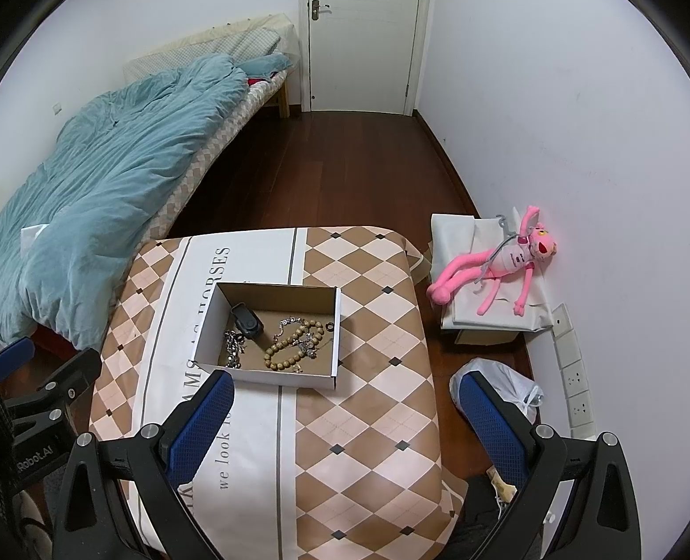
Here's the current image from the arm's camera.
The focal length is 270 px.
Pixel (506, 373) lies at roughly 24.8 inches from the camera.
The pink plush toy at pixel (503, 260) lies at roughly 28.4 inches from the camera.
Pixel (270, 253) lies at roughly 18.6 inches from the camera.
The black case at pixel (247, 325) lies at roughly 13.1 inches from the camera.
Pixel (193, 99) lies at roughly 30.9 inches from the camera.
